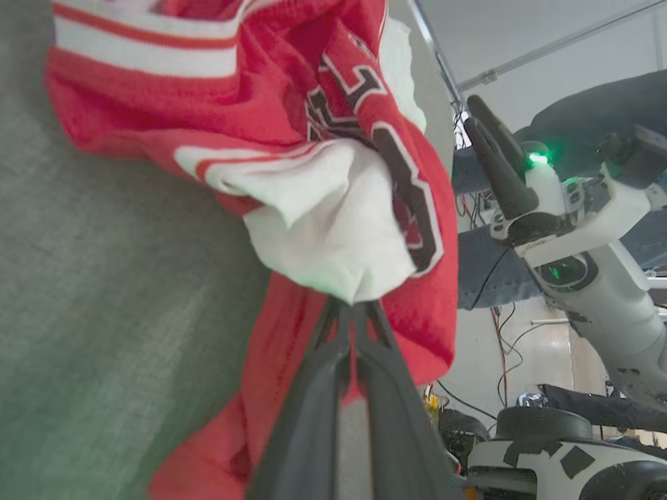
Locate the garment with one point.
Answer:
[322, 208]

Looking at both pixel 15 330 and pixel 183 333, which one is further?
pixel 183 333

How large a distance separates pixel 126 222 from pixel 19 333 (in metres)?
0.044

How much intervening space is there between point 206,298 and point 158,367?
0.029 m

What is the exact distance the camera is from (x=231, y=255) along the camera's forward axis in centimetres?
15.1

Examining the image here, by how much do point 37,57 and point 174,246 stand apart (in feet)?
0.240

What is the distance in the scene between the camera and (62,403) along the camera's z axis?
0.103m

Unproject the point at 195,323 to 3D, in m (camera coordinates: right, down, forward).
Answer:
(-0.053, 0.028, 0.136)

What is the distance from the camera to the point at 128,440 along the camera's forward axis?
0.375 feet

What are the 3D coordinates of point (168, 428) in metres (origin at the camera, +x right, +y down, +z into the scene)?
(-0.058, 0.063, 0.124)

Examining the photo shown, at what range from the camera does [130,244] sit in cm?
12.2

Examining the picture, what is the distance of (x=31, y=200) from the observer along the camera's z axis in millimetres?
104

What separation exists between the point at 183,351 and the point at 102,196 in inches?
2.41

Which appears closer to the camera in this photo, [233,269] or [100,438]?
[100,438]

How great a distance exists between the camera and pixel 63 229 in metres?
0.109

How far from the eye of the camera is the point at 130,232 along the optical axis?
4.84 inches

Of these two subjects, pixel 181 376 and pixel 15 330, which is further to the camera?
pixel 181 376

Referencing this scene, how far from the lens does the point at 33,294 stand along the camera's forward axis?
101 millimetres
